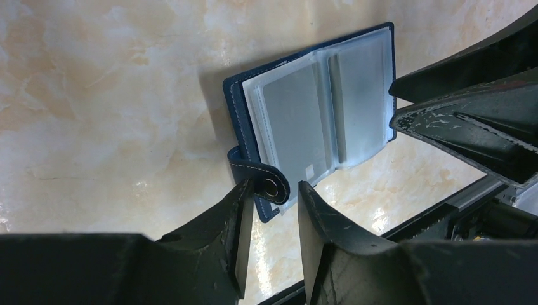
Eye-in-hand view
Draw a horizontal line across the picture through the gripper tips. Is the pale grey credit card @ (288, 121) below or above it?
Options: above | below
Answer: above
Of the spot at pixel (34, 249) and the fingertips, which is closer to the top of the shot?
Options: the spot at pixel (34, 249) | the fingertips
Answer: the fingertips
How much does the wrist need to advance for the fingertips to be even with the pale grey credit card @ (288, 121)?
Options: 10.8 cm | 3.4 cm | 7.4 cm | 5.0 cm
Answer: 5.0 cm
